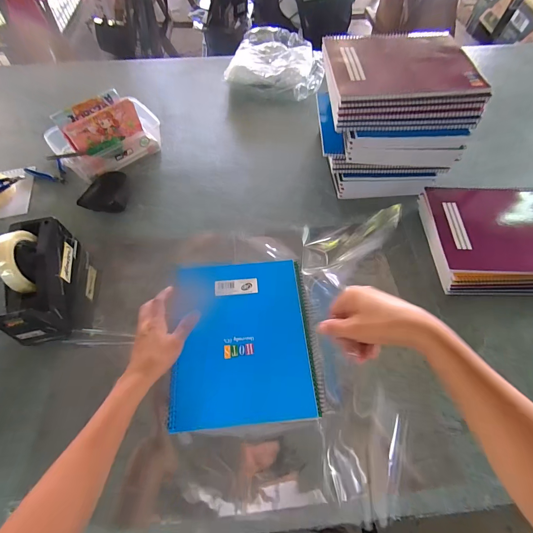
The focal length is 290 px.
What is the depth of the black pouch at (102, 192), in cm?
64.5
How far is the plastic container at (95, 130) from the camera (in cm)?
67.7
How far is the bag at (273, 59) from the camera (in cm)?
88.1
